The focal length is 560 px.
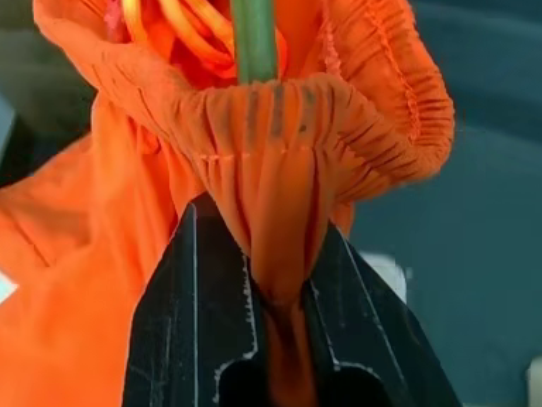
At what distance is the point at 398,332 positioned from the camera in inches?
2.69

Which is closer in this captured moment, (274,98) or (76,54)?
(274,98)

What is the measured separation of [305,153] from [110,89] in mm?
39

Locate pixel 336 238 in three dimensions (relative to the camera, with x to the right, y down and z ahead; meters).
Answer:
(0.008, 0.004, 0.075)

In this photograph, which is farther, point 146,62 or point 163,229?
point 163,229

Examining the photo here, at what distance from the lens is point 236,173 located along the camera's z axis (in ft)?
0.218

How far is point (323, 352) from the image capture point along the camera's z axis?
0.064m

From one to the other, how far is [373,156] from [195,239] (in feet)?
0.083

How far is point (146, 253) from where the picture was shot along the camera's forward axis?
12.0 centimetres

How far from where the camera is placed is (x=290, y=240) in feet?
0.224

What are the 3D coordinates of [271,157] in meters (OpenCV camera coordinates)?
(0.000, -0.005, 0.064)

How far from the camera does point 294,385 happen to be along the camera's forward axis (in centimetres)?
6.6

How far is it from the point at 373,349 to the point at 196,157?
0.099ft

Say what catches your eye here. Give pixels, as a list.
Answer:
- shorts (187, 191)

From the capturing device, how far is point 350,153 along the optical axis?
0.071m

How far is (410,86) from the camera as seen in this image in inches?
3.62
